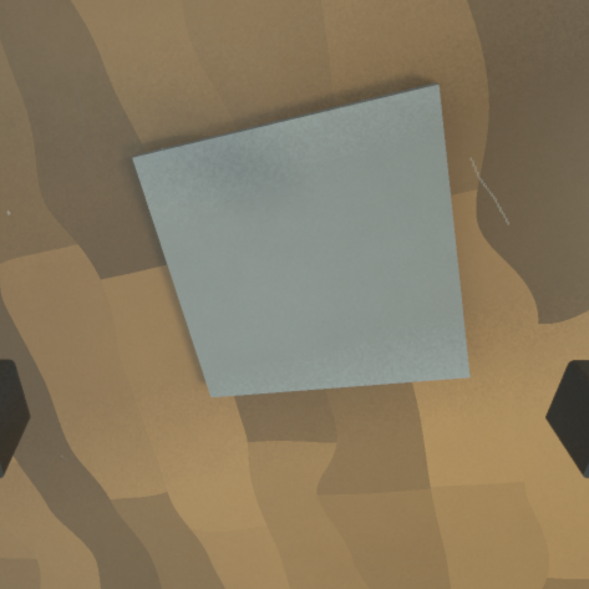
Does reaching the tile mean moving the hand left or right? Reply in plain English.
Right.

how much left or right till im lined up with the surface at (226, 204)
Answer in centimeters. Reply in plain English.
Best guess: 1.6cm left.

Which lies nearer to the arm's fingertips, the surface at (11, 278) or the surface at (326, 65)? Reply in plain English.
That's the surface at (326, 65).

